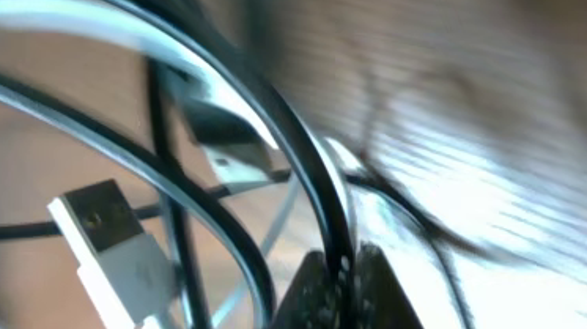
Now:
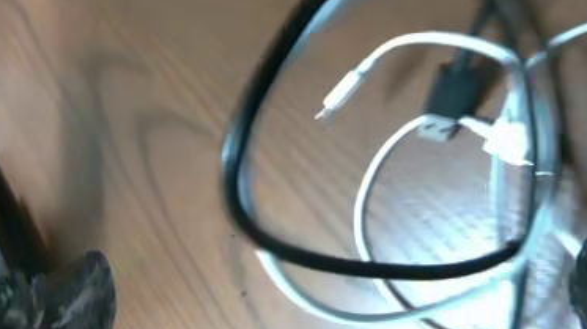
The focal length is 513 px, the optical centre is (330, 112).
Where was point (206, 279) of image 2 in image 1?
hidden
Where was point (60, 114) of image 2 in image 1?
out of view
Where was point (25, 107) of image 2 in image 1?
out of view
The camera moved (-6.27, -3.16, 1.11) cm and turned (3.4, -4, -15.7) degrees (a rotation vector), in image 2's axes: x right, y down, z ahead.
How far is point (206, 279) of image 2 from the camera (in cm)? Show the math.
Match in image 1: hidden, so can't triangulate
Depth ≈ 29.0 cm
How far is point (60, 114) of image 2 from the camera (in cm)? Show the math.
Match in image 1: out of view, so can't triangulate
Depth ≈ 41.8 cm
